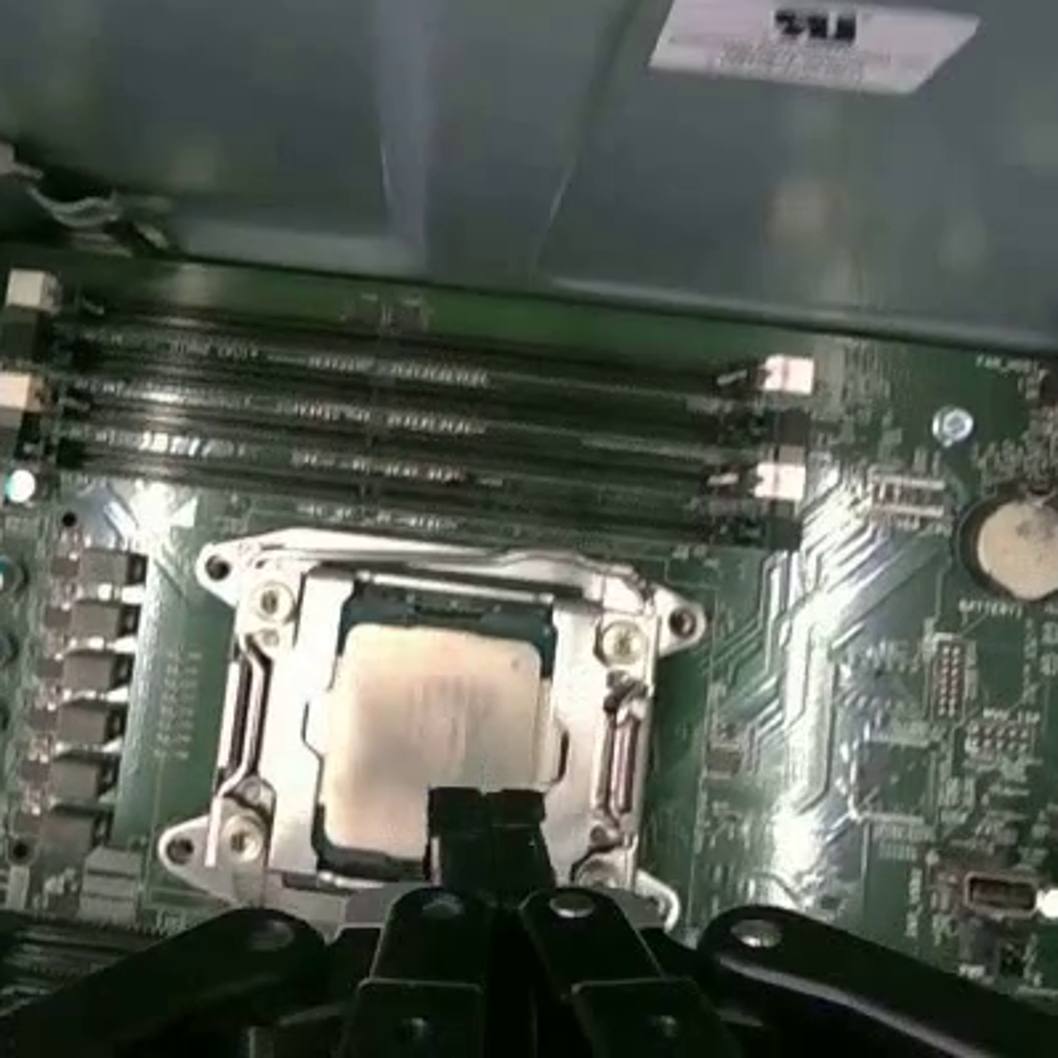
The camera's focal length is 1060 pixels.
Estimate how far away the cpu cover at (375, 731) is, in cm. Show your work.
Real span ≈ 8.4 cm
Edges: (221, 719), (653, 754)
Apparent span = √((653 - 221)² + (754 - 719)²) = 433 px
Depth = focal length · real span / apparent span = 1060 · 8.4 / 433 = 20.6 cm
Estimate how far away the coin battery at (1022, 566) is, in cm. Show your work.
Real span ≈ 2.0 cm
Edges: (1022, 501), (1022, 602)
Apparent span = 602 - 501 = 101 px
Depth = focal length · real span / apparent span = 1060 · 2.0 / 101 = 21.0 cm
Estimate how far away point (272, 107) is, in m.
0.151
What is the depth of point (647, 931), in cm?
11.3
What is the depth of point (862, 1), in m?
0.102
